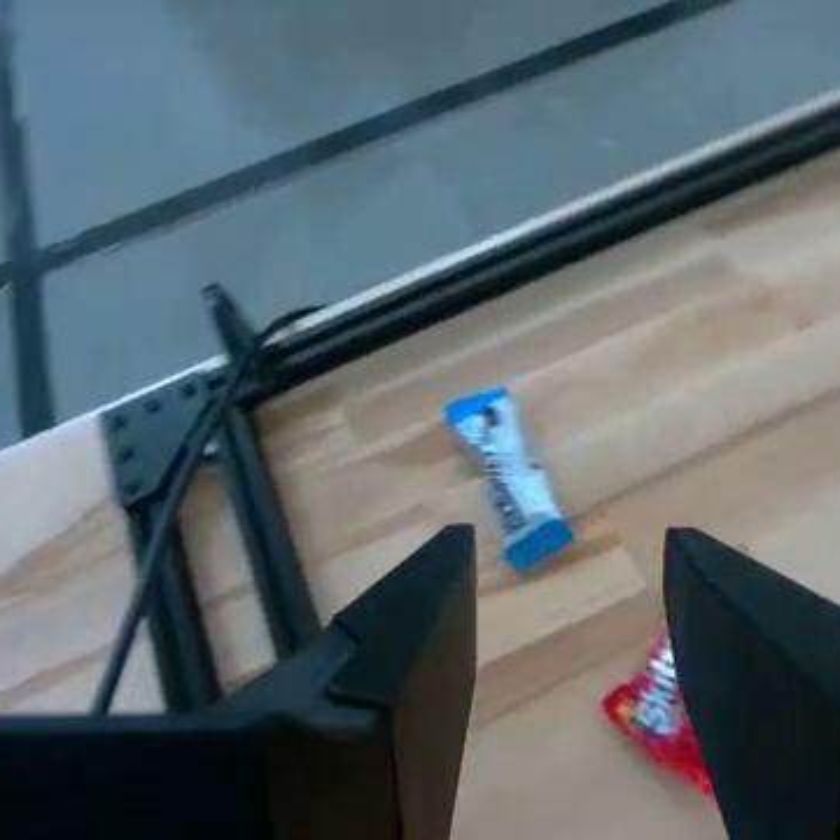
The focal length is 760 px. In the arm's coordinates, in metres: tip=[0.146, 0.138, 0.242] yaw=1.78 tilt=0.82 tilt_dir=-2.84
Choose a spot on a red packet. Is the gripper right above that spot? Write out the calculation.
Red packet: at (659, 703)
Going straight down, the gripper lands at: (583, 729)
Gap right in the image ~ 0.032 m
Gap up in the image ~ 0.007 m
Image right, in the arm's axes = (cos(yaw), sin(yaw)) = (cos(1.78), sin(1.78)) = (-0.208, 0.978)
Image up, in the arm's axes = (-sin(yaw), cos(yaw)) = (-0.978, -0.208)
Move = gap right * image right + gap up * image up = 0.032 * (-0.208, 0.978) + 0.007 * (-0.978, -0.208) = (-0.014, 0.030) m
Target = tip + move = (0.146, 0.138) + (-0.014, 0.030) = (0.132, 0.168) m
Distance to move = sqrt((-0.014)**2 + 0.030**2) = 0.033 m
Lined up (within 0.02 m)? 0.033 >= 0.02, so no
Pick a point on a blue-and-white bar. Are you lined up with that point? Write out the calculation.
Blue-and-white bar: at (509, 477)
Going straight down, the gripper lands at: (583, 729)
Gap right in the image ~ -0.030 m
Gap up in the image ~ 0.112 m
Image right, in the arm's axes = (cos(yaw), sin(yaw)) = (cos(1.78), sin(1.78)) = (-0.208, 0.978)
Image up, in the arm's axes = (-sin(yaw), cos(yaw)) = (-0.978, -0.208)
Move = gap right * image right + gap up * image up = -0.030 * (-0.208, 0.978) + 0.112 * (-0.978, -0.208) = (-0.103, -0.053) m
Target = tip + move = (0.146, 0.138) + (-0.103, -0.053) = (0.043, 0.085) m
Distance to move = sqrt((-0.103)**2 + (-0.053)**2) = 0.116 m
Lined up (within 0.02 m)? 0.116 >= 0.02, so no
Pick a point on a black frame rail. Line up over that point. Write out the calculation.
Black frame rail: at (684, 197)
Going straight down, the gripper lands at: (583, 729)
Gap right in the image ~ 0.071 m
Gap up in the image ~ 0.285 m
Image right, in the arm's axes = (cos(yaw), sin(yaw)) = (cos(1.78), sin(1.78)) = (-0.208, 0.978)
Image up, in the arm's axes = (-sin(yaw), cos(yaw)) = (-0.978, -0.208)
Move = gap right * image right + gap up * image up = 0.071 * (-0.208, 0.978) + 0.285 * (-0.978, -0.208) = (-0.293, 0.010) m
Target = tip + move = (0.146, 0.138) + (-0.293, 0.010) = (-0.147, 0.148) m
Distance to move = sqrt((-0.293)**2 + 0.010**2) = 0.293 m
Lined up before the move (within 0.02 m)? 0.293 >= 0.02, so no
